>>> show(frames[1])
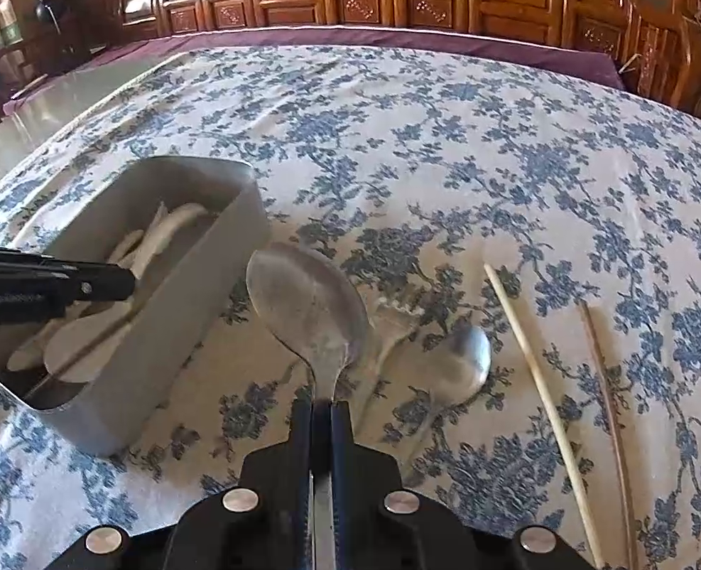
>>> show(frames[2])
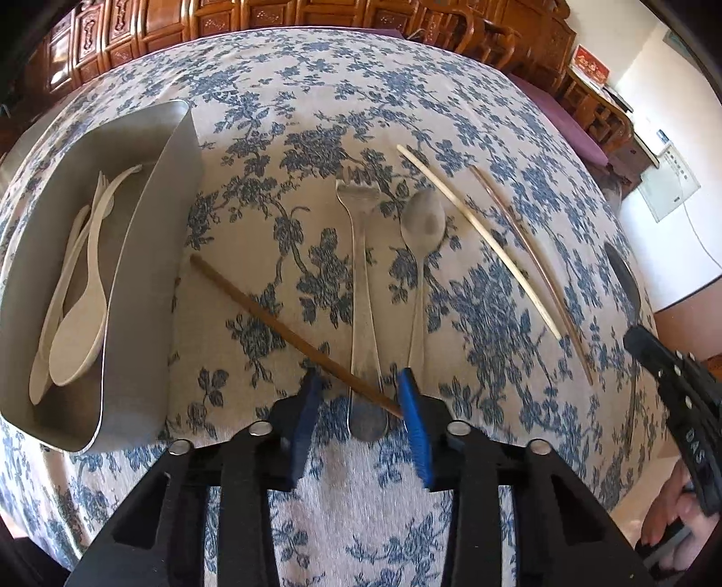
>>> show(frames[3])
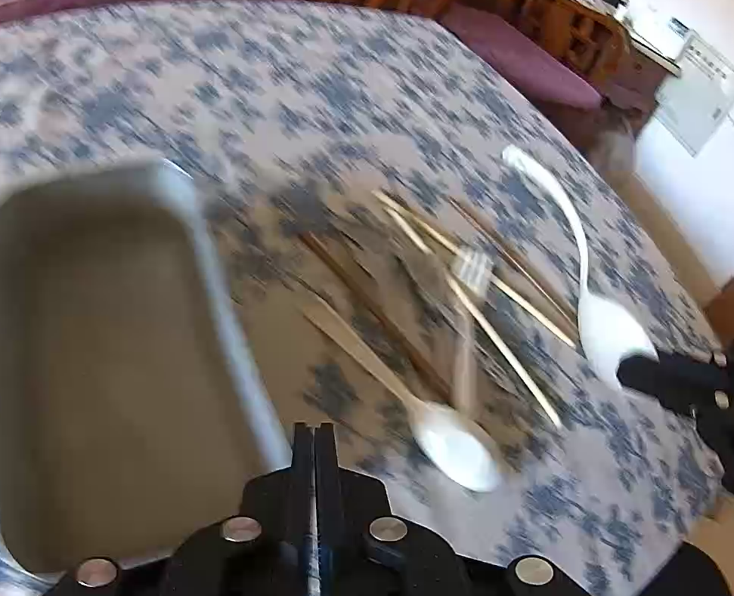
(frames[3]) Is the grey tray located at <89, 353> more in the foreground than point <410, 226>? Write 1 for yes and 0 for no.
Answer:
1
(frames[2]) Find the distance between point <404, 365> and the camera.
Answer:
Approximately 14.0cm
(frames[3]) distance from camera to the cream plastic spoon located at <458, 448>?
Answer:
Approximately 24.0cm
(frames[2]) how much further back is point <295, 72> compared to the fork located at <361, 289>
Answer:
Approximately 8.6cm
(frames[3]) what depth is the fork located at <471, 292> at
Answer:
Approximately 33.5cm
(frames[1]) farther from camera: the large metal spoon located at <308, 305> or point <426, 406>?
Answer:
Point <426, 406>
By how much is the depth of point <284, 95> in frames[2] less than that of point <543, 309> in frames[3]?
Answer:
14.3cm
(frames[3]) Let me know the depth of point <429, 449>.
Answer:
Approximately 24.7cm
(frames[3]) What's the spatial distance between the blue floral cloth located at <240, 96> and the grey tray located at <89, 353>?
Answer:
Approximately 29.2cm
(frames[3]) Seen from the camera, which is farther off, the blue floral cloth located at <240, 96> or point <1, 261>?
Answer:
The blue floral cloth located at <240, 96>
